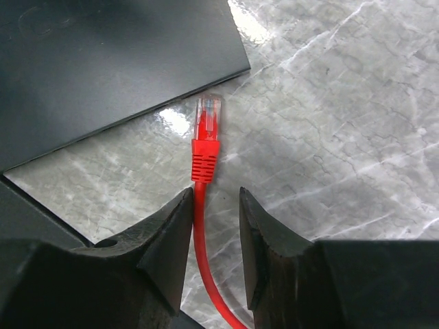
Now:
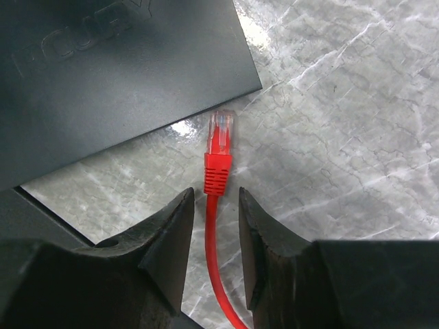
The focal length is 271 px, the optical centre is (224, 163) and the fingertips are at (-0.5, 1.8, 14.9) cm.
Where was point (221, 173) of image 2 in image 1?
[209, 160]
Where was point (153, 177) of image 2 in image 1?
[140, 164]
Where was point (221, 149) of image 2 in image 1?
[208, 135]
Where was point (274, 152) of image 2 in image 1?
[264, 138]
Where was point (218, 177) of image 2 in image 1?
[205, 164]
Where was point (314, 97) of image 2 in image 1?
[306, 80]
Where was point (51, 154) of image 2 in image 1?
[33, 139]
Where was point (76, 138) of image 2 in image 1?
[58, 122]
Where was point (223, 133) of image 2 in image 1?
[210, 118]
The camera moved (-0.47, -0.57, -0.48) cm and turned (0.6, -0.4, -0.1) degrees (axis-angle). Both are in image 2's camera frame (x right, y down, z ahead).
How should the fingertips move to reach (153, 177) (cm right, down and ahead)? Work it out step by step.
Match in image 1: (140, 164)
Lens distortion: small
Without the rotation = (140, 164) rotated by (-0.6, 0.4, 0.1) degrees = (142, 167)
Parallax in x = 142 − 153 = -11 px
Pixels from centre = 142 − 224 = -82 px
Depth = (focal length × move right − pixels from centre × move ahead) ÷ parallax = (271 × (-0.47) − (-82) × (-0.48)) ÷ (-11) = (-127.37 − 39.36) ÷ (-11) = -166.73 ÷ (-11) = 15.2 cm
Right of the camera = (x − centre x) × depth ÷ focal length = (153 − 224) × 15.2 ÷ 271 = -4.0 cm
Down from the camera = (y − centre y) × depth ÷ focal length = (177 − 163) × 15.2 ÷ 271 = 0.8 cm
From the fingertips = (right, down, depth) − fingertips = (-4.0, 0.8, 15.2) − (-0.5, 1.8, 14.9) = (-3.5, -1.0, 0.3) cm
Between the fingers? maybe
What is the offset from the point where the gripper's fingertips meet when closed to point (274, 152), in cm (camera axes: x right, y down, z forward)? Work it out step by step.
Match in image 1: (264, 138)
Lens distortion: small
Without the rotation = (264, 138) rotated by (-0.6, 0.4, 0.1) degrees = (266, 141)
Parallax in y = 141 − 152 = -11 px
Pixels from centre = 141 − 163 = -22 px
Depth = (focal length × move down − pixels from centre × move ahead) ÷ parallax = (271 × (-0.57) − (-22) × (-0.48)) ÷ (-11) = (-154.47 − 10.56) ÷ (-11) = -165.03 ÷ (-11) = 15.0 cm
Right of the camera = (x − centre x) × depth ÷ focal length = (274 − 224) × 15.0 ÷ 271 = 2.8 cm
Down from the camera = (y − centre y) × depth ÷ focal length = (152 − 163) × 15.0 ÷ 271 = -0.6 cm
From the fingertips = (right, down, depth) − fingertips = (2.8, -0.6, 15.0) − (-0.5, 1.8, 14.9) = (3.3, -2.4, 0.1) cm
Between the fingers? no
